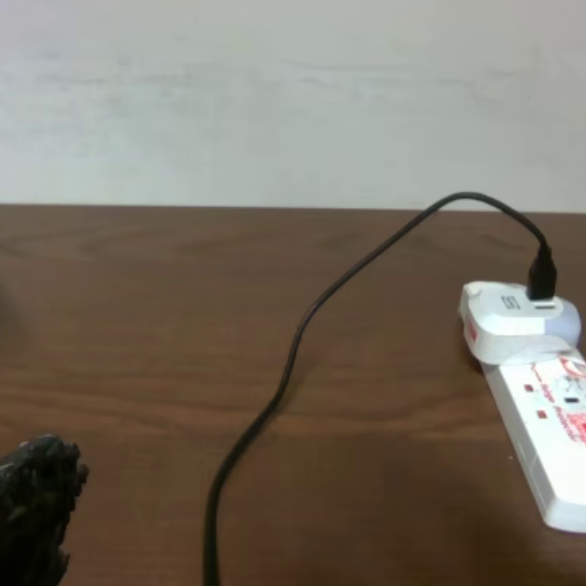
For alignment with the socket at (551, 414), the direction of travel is right.
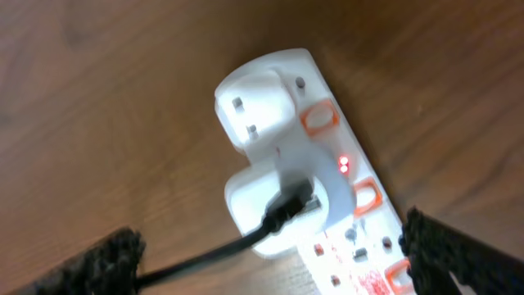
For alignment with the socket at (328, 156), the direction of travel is right.
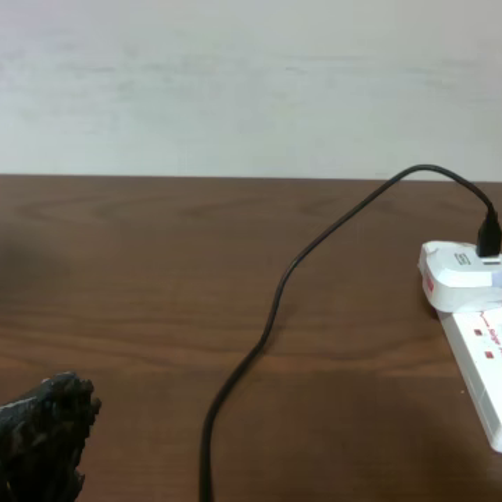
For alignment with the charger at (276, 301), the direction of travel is left.
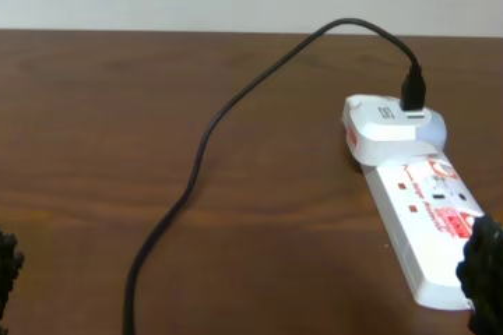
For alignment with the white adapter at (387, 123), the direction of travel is right.
